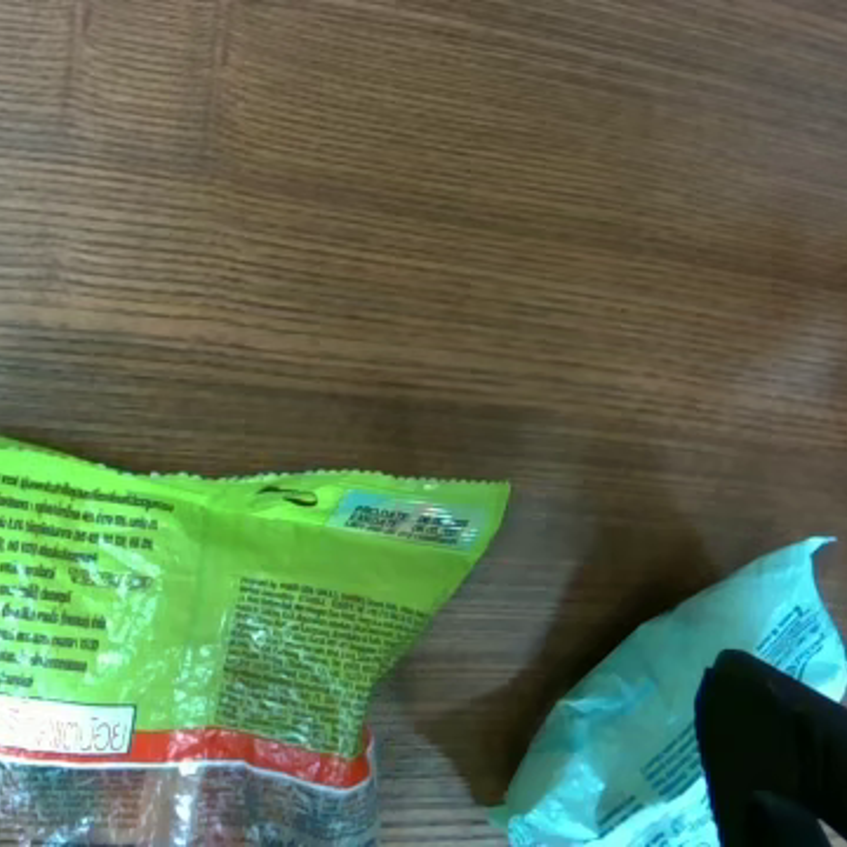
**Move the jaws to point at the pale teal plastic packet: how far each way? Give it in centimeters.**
Right by 8.2 centimeters / down by 11.3 centimeters.

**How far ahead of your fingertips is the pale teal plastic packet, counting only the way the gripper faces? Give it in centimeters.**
7.6 centimeters.

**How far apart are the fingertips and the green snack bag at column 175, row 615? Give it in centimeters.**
9.1 centimeters.

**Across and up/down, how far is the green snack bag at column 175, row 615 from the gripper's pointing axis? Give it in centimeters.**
Left by 3.4 centimeters / down by 4.7 centimeters.

